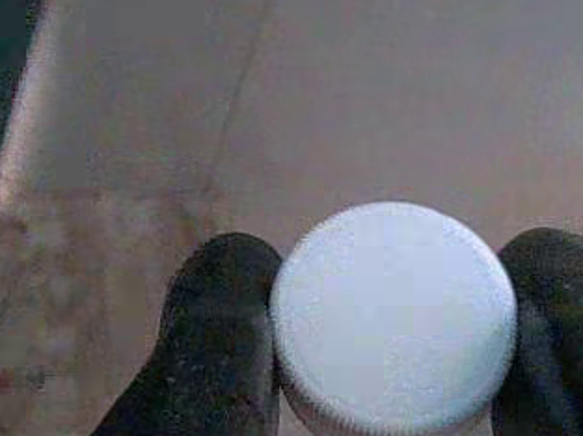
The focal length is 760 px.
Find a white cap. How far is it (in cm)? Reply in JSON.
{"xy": [392, 313], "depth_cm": 8.5}
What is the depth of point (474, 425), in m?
0.085
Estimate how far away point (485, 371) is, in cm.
8.2
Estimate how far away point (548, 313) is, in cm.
8.1
